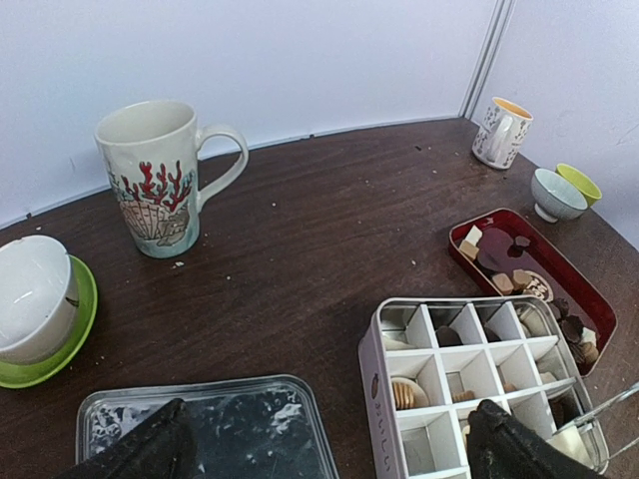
In this photo, with respect to the small cup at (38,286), does the white divided box at (420,444) appear left or right?
=> right
To decrease the distance from the white divided box at (420,444), which vertical direction in the image should the gripper take?
=> down
From the white divided box at (420,444), is the small cup down or up in the frame?
=> up
